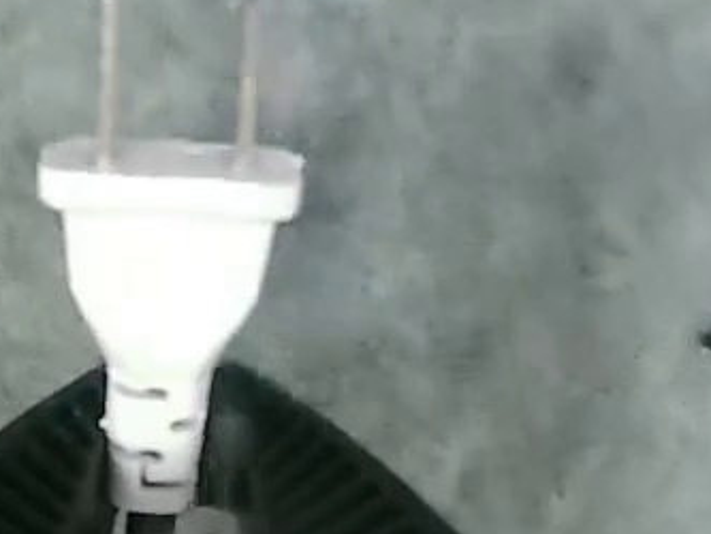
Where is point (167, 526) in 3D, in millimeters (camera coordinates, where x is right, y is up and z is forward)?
(-23, -32, 119)

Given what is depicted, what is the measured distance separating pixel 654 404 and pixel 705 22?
0.205 ft

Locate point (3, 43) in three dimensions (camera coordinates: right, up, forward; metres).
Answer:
(-0.043, 0.027, 0.113)

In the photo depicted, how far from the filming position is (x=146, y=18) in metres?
0.116

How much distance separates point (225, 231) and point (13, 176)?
0.038 meters

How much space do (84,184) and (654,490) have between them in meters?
0.120

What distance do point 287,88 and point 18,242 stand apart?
41mm

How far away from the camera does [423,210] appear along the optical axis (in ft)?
0.454

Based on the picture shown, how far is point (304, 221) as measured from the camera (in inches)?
5.28

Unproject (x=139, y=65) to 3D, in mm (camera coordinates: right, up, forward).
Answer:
(-27, 26, 119)

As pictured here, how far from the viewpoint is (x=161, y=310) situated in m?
0.103

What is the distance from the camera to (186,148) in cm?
10.4

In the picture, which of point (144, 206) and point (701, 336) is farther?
point (701, 336)

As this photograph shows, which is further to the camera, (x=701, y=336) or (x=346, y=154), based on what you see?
(x=701, y=336)

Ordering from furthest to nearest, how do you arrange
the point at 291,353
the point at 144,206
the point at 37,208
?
the point at 291,353, the point at 37,208, the point at 144,206

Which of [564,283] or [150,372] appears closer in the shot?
[150,372]

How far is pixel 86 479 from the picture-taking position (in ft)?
0.334

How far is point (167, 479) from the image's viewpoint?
114 millimetres

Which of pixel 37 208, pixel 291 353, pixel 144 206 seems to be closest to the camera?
pixel 144 206

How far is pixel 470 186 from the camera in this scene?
139 mm

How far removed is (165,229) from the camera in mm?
98

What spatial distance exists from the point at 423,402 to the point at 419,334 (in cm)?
1.3

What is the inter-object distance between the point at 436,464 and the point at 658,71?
0.069 meters
